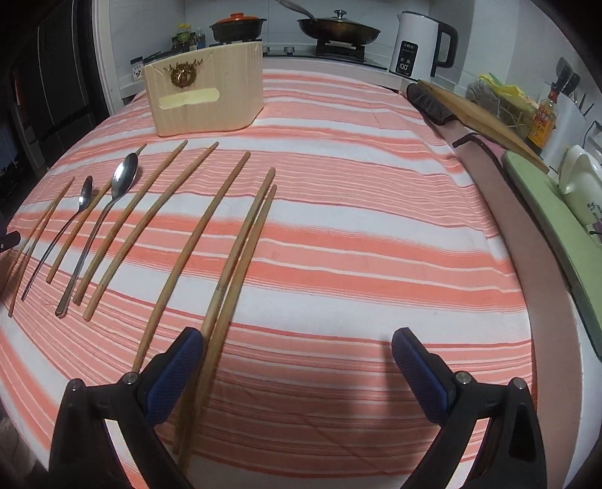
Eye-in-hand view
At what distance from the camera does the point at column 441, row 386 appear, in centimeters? about 6.2 cm
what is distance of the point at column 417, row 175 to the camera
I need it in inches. about 8.6 in
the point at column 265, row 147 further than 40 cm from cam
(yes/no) no
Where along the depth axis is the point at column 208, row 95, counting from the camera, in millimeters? about 225 mm
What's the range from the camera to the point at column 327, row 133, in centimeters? about 26.5 cm
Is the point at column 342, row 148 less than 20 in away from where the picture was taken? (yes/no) yes
